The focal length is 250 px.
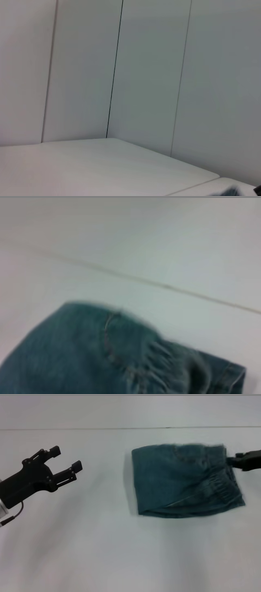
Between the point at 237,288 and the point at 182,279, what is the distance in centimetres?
9.0

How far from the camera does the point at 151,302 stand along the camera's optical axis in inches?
15.89

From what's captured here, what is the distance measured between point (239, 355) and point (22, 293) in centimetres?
37.5

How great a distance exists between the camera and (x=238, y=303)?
1.259ft

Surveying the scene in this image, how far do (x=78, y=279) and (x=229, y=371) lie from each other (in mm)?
305

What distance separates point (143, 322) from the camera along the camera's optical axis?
0.372m

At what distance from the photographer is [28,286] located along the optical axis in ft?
1.534

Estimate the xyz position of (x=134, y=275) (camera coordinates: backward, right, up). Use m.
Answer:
(-0.461, 0.002, 0.039)

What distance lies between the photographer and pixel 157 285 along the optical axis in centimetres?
43.4

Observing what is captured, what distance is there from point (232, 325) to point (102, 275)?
245 mm

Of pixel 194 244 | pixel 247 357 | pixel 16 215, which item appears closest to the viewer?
pixel 247 357

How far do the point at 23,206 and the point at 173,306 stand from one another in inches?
23.87

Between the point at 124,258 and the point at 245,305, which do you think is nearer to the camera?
the point at 245,305

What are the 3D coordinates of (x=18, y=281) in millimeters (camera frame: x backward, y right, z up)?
(-482, -221, 28)

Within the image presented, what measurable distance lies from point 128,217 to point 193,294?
0.326 metres

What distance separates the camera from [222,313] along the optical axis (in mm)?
371

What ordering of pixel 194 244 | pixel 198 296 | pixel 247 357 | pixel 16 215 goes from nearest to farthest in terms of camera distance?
pixel 247 357
pixel 198 296
pixel 194 244
pixel 16 215

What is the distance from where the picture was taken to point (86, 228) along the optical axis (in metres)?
0.616

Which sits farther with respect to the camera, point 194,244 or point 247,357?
point 194,244

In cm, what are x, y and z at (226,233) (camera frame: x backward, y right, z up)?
(-53.8, 20.2, 13.6)

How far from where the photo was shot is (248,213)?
0.597 m

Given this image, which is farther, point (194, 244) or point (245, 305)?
point (194, 244)

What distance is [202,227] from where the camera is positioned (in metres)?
0.566
